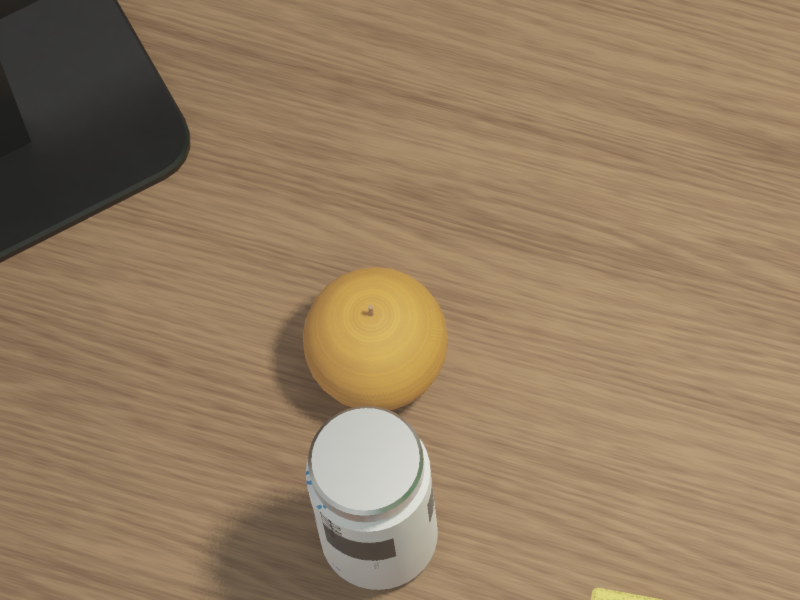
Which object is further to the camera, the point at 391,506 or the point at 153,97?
the point at 153,97

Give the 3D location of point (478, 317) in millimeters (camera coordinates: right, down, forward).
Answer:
(43, 10, 1606)

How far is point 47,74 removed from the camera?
166.6 cm

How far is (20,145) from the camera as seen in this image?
5.402 feet

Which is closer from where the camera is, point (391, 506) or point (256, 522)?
point (391, 506)

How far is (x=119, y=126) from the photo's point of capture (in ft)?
5.416

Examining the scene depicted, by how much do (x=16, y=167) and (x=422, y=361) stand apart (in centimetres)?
27.2

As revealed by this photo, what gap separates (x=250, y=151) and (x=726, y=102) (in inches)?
10.63

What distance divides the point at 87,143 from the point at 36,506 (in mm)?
213

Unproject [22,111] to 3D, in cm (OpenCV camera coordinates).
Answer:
(-21.4, -10.7, 165.7)

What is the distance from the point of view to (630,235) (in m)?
1.621

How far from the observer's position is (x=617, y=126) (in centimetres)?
164.6

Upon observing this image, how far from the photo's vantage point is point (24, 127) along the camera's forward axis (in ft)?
5.352

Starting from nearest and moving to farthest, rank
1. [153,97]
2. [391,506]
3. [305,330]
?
[391,506]
[305,330]
[153,97]

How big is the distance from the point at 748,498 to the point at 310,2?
38.7 cm

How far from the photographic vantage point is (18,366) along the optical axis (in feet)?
5.278

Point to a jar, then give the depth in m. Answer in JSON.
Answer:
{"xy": [372, 497], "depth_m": 1.437}

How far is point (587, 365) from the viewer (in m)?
1.593
